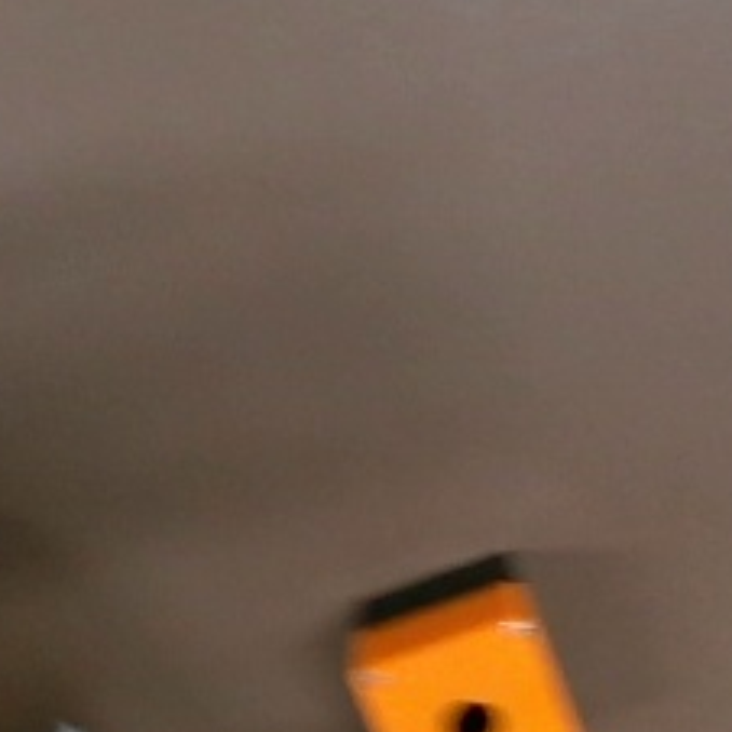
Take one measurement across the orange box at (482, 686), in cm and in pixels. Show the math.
Physical size ≈ 7.8 cm
Edge pixels: (369, 729), (554, 660)
Size in pixels = √((554 - 369)² + (729 - 660)²) = 197 px
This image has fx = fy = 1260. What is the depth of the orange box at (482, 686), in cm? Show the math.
Depth = focal length × physical size / size in pixels = 1260 × 7.8 / 197 = 49.9 cm
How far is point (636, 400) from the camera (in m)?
0.528
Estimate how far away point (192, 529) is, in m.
0.535
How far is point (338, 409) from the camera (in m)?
0.523
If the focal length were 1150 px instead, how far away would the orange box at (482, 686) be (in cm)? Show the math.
Depth = focal length × physical size / size in pixels = 1150 × 7.8 / 197 = 45.5 cm
